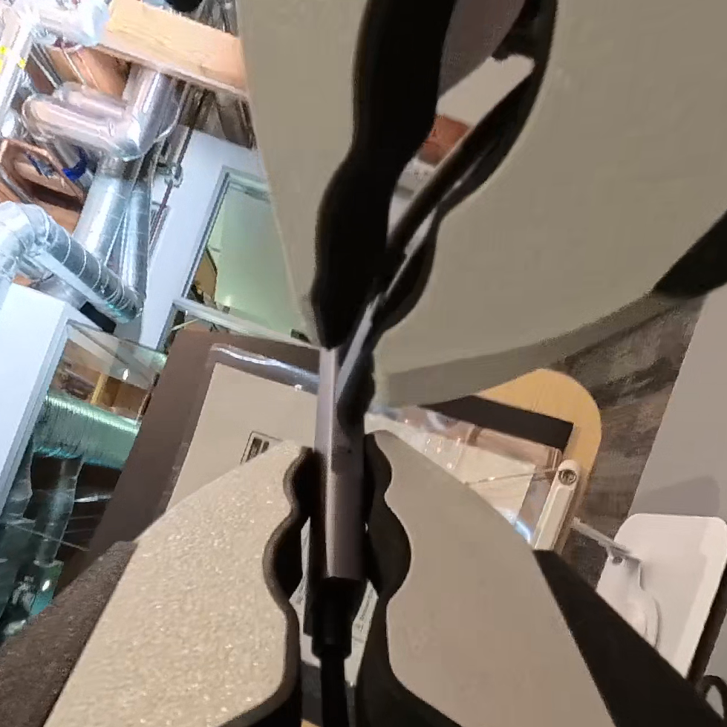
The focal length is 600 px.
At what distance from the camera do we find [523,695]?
0.065 metres

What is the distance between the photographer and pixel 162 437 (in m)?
0.600

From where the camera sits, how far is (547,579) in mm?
85

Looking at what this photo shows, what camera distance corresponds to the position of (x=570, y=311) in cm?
7.2

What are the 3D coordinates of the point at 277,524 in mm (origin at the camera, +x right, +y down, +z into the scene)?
(-15, 28, 95)

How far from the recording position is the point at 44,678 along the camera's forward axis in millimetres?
64

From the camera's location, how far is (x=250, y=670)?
0.067m

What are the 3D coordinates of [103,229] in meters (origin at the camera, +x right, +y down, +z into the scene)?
(-1.451, -0.672, 3.459)

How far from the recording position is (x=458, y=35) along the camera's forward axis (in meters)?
0.104

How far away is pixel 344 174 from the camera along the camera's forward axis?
0.279ft

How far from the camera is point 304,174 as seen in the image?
8.8cm

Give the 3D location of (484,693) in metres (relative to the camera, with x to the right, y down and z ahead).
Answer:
(0.014, 0.040, 0.065)
